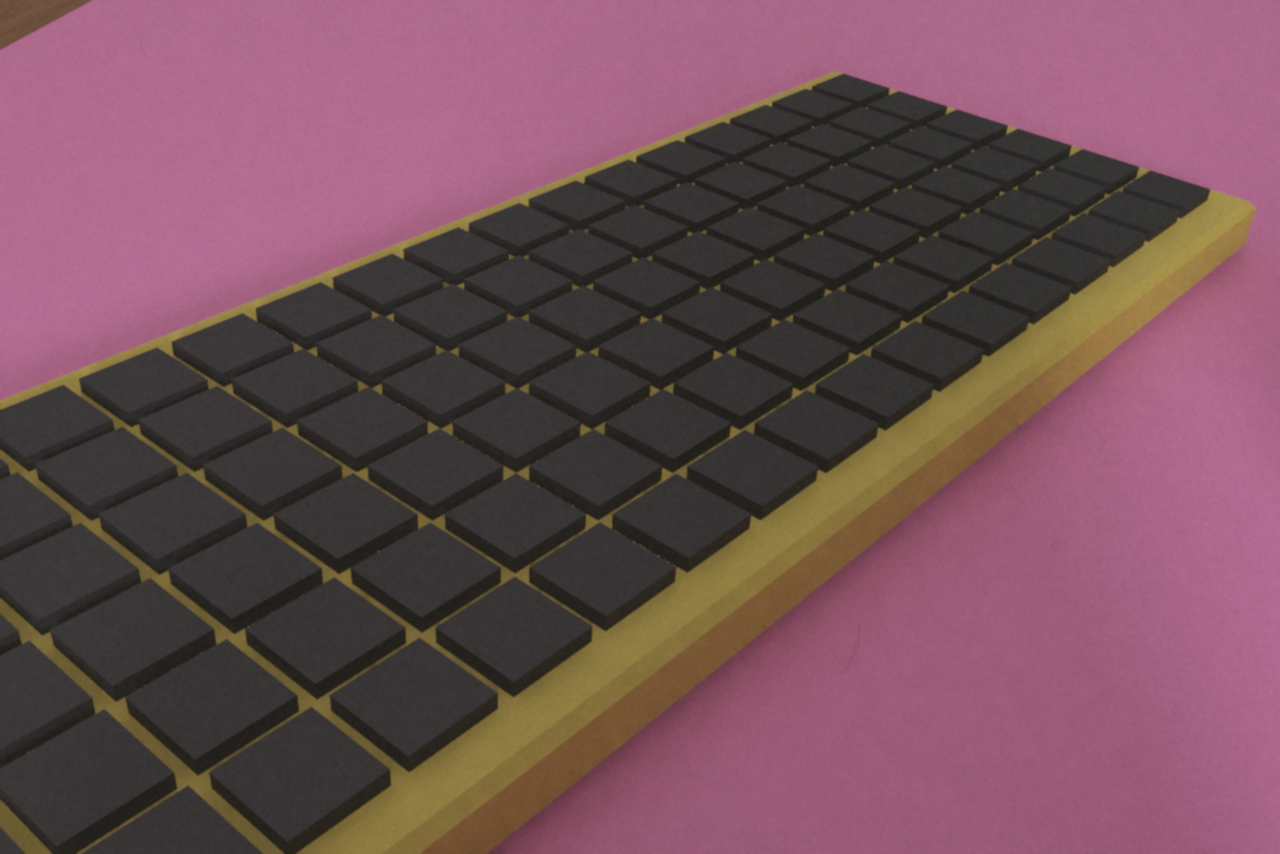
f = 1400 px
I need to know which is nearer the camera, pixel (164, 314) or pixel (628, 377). Pixel (628, 377) is nearer.
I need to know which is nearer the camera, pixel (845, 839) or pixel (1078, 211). Pixel (845, 839) is nearer.
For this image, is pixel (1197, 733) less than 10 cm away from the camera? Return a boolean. false
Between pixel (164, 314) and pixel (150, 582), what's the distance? roughly 11.5 cm
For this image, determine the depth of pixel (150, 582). Maybe 20.6 cm.
